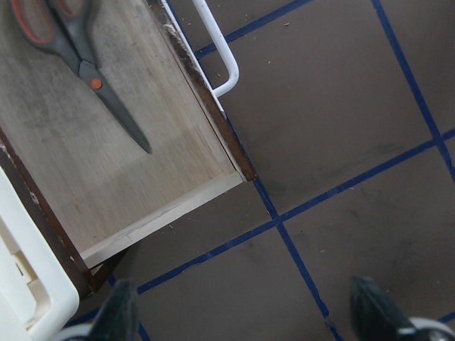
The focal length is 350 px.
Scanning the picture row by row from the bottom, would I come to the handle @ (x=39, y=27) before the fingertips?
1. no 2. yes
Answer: 1
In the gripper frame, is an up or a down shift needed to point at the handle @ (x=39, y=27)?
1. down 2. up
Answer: 2
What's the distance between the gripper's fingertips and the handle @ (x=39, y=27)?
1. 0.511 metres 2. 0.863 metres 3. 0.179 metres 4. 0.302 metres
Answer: 4
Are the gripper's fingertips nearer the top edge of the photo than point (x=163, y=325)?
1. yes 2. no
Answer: 1
